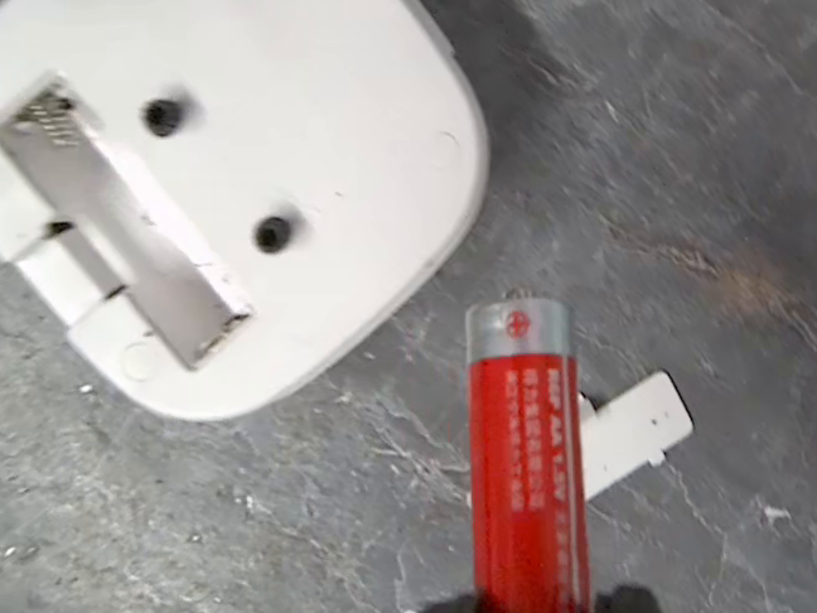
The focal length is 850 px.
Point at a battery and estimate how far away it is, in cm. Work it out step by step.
Position in the image: (527, 488)
Endpoints: (473, 541), (586, 537)
Size in the image = √((586 - 473)² + (541 - 537)²) = 113 px
Actual size ≈ 1.2 cm
Distance = focal length × actual size / size in the image = 850 × 1.2 / 113 = 9.0 cm
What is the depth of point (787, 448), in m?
0.220
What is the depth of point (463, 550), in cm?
20.9
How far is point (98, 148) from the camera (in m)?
0.170
